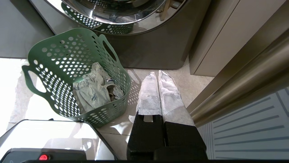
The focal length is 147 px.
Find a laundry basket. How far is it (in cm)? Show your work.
Location: (56, 52)
Endpoints: (52, 36), (104, 125)
Size in the image = √((104 − 52)² + (125 − 36)²) = 103 px
True size ≈ 44.2 cm
Depth = focal length × true size / size in the image = 147 × 44.2 / 103 = 63.1 cm
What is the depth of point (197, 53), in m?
0.74
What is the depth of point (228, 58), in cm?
69.5
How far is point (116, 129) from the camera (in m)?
0.74
